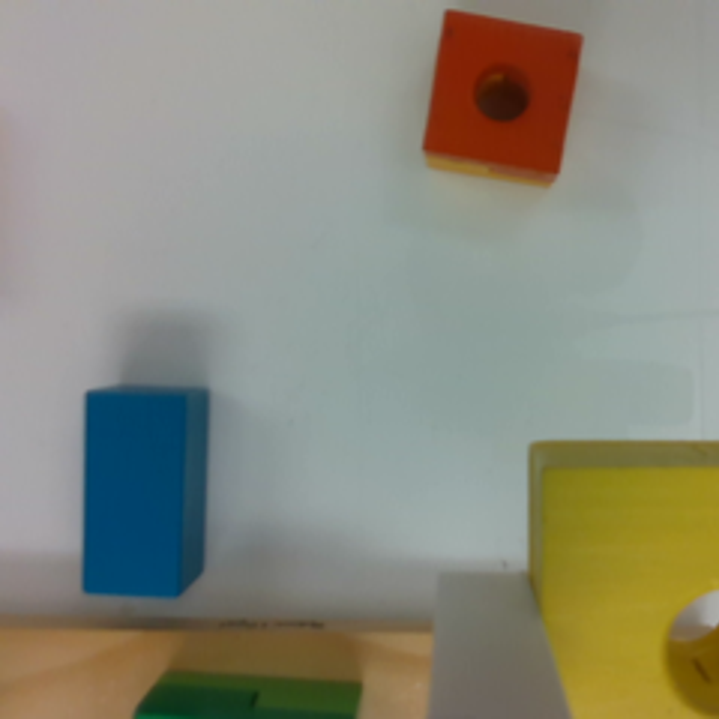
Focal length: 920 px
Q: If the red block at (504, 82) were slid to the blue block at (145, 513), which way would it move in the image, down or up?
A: down
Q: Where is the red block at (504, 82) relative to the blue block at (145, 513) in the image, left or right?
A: right
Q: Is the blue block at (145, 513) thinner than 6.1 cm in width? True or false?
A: true
